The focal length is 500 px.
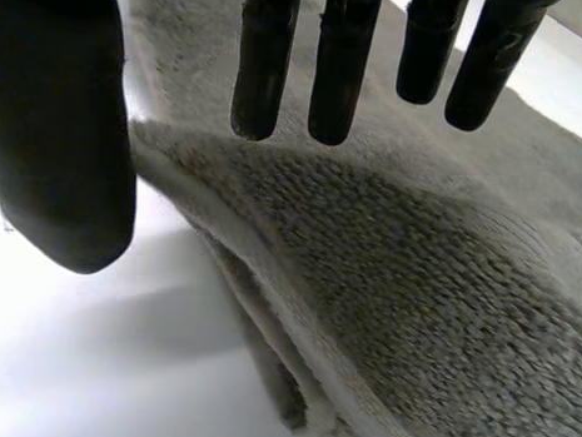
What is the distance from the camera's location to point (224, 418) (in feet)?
0.495

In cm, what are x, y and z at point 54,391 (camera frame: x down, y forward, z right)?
(5.3, 14.6, -7.2)

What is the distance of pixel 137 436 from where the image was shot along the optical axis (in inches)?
5.68

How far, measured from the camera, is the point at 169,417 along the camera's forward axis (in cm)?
14.9

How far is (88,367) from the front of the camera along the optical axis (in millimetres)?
152

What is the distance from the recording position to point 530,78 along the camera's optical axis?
1.510ft

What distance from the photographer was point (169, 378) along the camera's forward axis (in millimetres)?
156

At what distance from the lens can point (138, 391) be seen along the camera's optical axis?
15.2 cm

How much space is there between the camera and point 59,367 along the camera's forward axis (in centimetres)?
15.0

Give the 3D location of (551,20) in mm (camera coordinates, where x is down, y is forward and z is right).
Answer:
(-283, 721, 372)

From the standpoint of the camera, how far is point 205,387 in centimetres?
15.5
